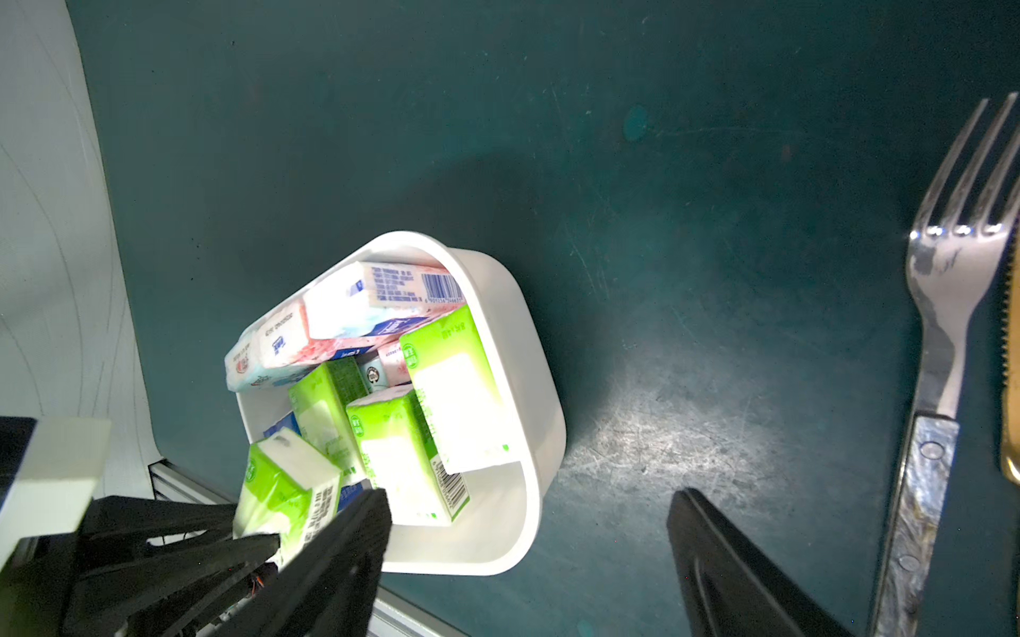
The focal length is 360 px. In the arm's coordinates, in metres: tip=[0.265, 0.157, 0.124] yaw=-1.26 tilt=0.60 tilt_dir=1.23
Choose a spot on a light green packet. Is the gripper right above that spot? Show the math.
Light green packet: pixel (282, 485)
Going straight down, the gripper lands at: (627, 391)
Gap right in the picture ~ -0.174 m
Gap up in the picture ~ -0.055 m
Picture right, in the arm's axes = (cos(yaw), sin(yaw)) = (cos(-1.26), sin(-1.26)) = (0.306, -0.952)
Picture up, in the arm's axes = (-sin(yaw), cos(yaw)) = (0.952, 0.306)
Move = gap right * picture right + gap up * picture up = -0.174 * (0.306, -0.952) + (-0.055) * (0.952, 0.306) = (-0.106, 0.149) m
Goal = tip + move = (0.265, 0.157) + (-0.106, 0.149) = (0.159, 0.306) m
Length of the move = sqrt((-0.106)**2 + 0.149**2) = 0.183 m
Lined up (within 0.02 m)? 0.183 >= 0.02, so no
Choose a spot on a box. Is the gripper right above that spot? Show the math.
Box: pixel (529, 354)
Going straight down, the gripper lands at: (627, 391)
Gap right in the picture ~ -0.046 m
Gap up in the picture ~ 0.021 m
Picture right, in the arm's axes = (cos(yaw), sin(yaw)) = (cos(-1.26), sin(-1.26)) = (0.306, -0.952)
Picture up, in the arm's axes = (-sin(yaw), cos(yaw)) = (0.952, 0.306)
Move = gap right * picture right + gap up * picture up = -0.046 * (0.306, -0.952) + 0.021 * (0.952, 0.306) = (0.006, 0.050) m
Goal = tip + move = (0.265, 0.157) + (0.006, 0.050) = (0.271, 0.207) m
Length of the move = sqrt(0.006**2 + 0.050**2) = 0.050 m
Lined up (within 0.02 m)? 0.050 >= 0.02, so no
